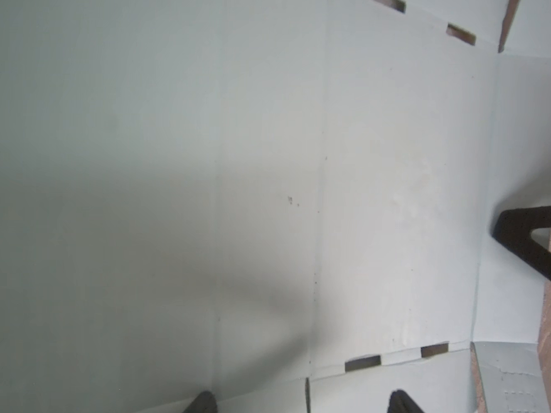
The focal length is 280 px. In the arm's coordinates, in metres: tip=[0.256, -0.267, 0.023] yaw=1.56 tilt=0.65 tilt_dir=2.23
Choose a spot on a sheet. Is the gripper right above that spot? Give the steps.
Sheet: pixel (391, 187)
Spot straight below the gripper: (277, 383)
Gap right in the image ≈ 0.053 m
Gap up in the image ≈ 0.072 m
Image right, in the arm's axes = (cos(yaw), sin(yaw)) = (cos(1.56), sin(1.56)) = (0.011, 1.000)
Image up, in the arm's axes = (-sin(yaw), cos(yaw)) = (-1.000, 0.011)
Move = gap right × image right + gap up × image up = 0.053 × (0.011, 1.000) + 0.072 × (-1.000, 0.011) = (-0.071, 0.054) m
New position = tip + move = (0.256, -0.267) + (-0.071, 0.054) = (0.185, -0.213) m
Length of the move = √((-0.071)² + 0.054²) = 0.089 m
Lined up (within 0.02 m)? 0.089 ≥ 0.02, so no
